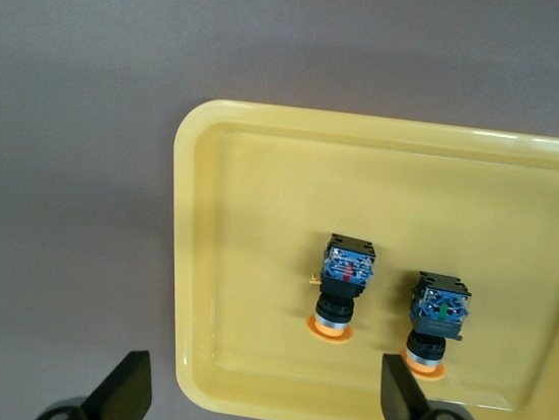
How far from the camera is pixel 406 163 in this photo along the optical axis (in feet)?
0.923

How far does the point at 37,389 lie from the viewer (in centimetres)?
39.6

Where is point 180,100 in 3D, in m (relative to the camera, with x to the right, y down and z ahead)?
(-0.072, -0.079, 0.288)

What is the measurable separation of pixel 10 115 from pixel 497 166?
0.366m

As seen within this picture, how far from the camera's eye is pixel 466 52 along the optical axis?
25.3 centimetres

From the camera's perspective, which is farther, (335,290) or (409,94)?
(335,290)

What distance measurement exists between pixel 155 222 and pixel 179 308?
72 mm

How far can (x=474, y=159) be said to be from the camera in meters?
0.273

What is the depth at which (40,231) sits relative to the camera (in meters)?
0.339

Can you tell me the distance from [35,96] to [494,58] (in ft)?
1.077

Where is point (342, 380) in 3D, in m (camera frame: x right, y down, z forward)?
(0.057, 0.155, 0.348)

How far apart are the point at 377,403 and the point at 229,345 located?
0.465ft

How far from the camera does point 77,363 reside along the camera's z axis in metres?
0.379

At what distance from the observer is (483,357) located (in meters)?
0.322

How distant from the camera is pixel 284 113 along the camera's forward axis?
0.255 meters

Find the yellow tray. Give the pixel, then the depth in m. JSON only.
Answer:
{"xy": [272, 166], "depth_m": 0.295}

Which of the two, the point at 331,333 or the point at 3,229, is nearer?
the point at 331,333

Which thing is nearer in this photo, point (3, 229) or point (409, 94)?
point (409, 94)
